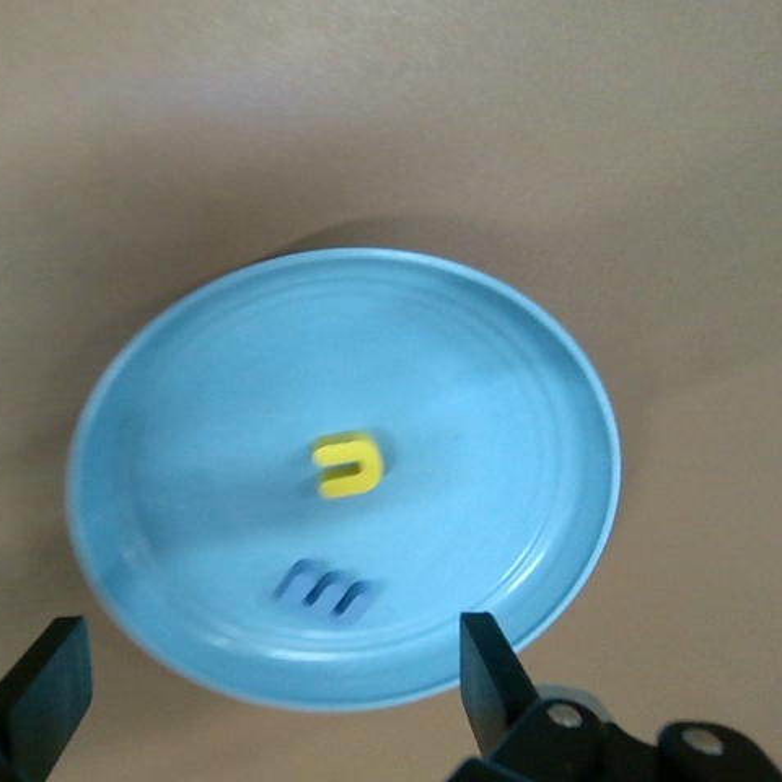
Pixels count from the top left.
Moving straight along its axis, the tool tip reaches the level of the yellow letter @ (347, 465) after 8 cm.
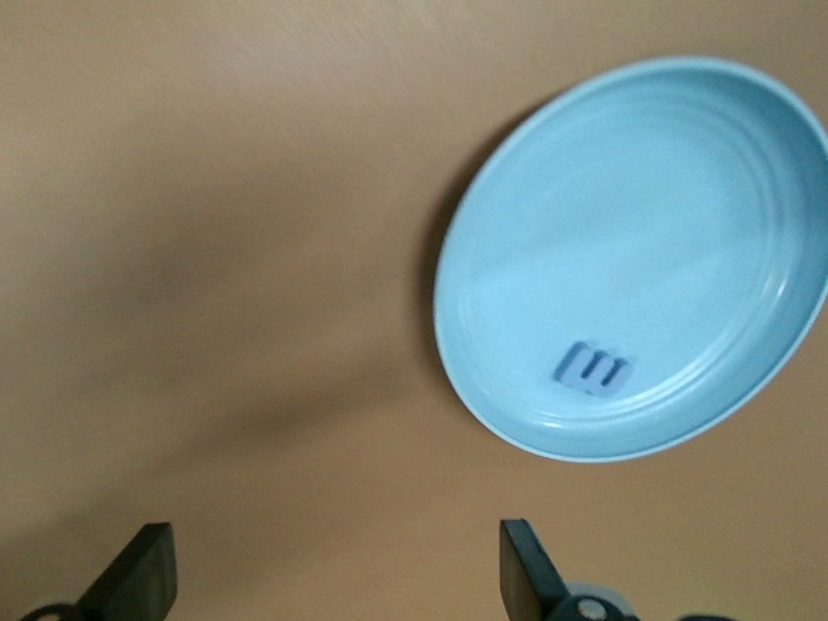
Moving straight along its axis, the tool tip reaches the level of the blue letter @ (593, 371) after 13 cm.
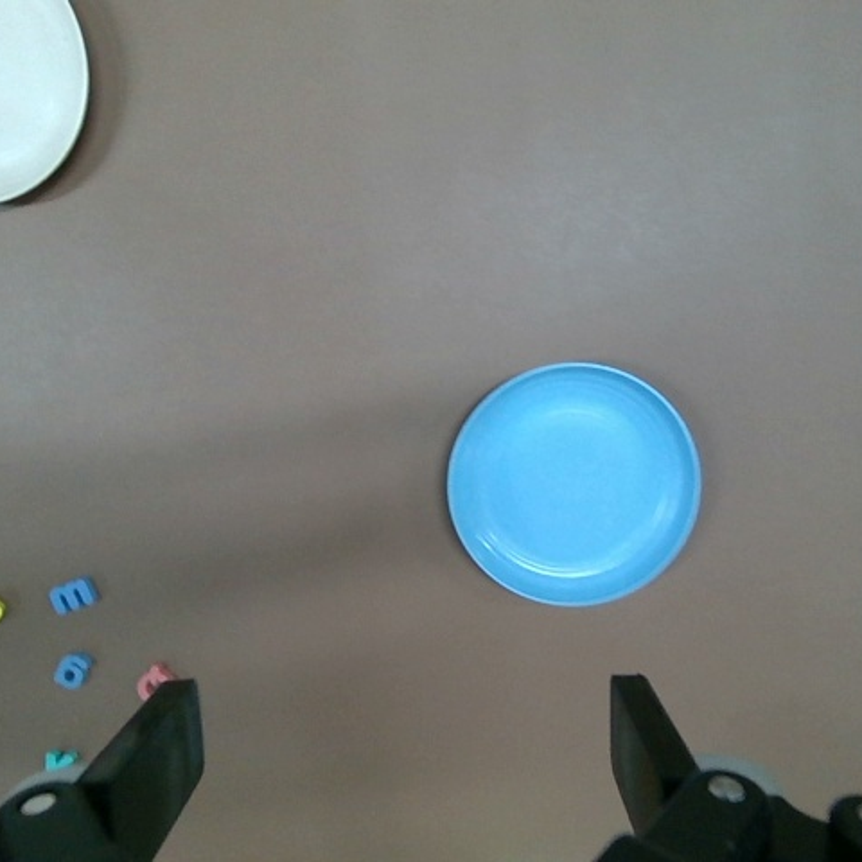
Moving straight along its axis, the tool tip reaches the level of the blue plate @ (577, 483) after 40 cm.
